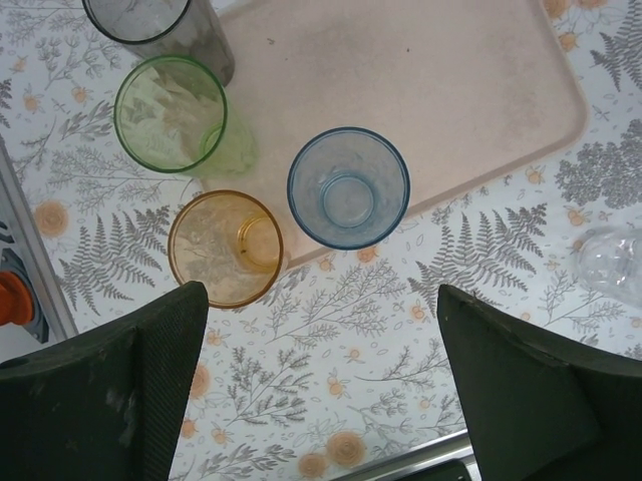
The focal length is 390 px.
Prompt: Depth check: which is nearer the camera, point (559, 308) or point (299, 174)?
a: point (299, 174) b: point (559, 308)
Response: a

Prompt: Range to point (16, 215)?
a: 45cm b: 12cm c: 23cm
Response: a

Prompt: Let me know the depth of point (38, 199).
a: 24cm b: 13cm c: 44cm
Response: c

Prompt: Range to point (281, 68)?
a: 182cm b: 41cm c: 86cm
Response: b

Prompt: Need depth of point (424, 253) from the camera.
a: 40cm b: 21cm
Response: a

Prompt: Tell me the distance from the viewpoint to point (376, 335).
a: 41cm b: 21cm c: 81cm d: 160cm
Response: a

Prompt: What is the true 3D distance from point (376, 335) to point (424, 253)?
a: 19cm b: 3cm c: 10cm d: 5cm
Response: c

